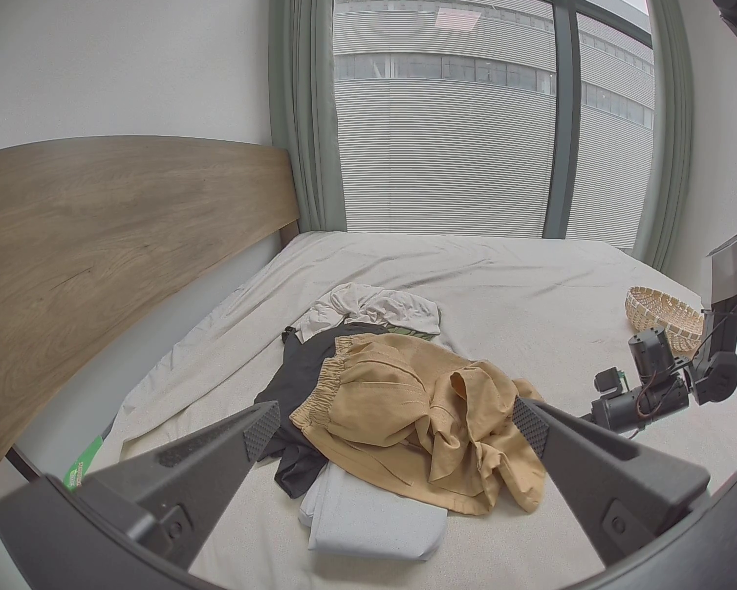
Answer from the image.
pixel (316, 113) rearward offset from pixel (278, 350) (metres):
0.551
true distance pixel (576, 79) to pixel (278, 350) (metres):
1.973
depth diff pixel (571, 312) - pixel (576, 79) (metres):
-0.276
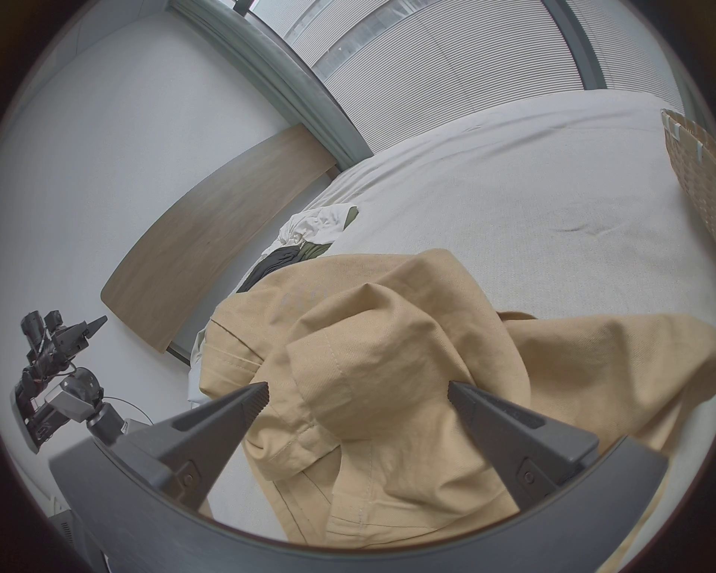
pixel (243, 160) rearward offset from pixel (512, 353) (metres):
0.747
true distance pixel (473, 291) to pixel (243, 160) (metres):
1.194
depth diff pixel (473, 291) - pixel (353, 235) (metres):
-0.276
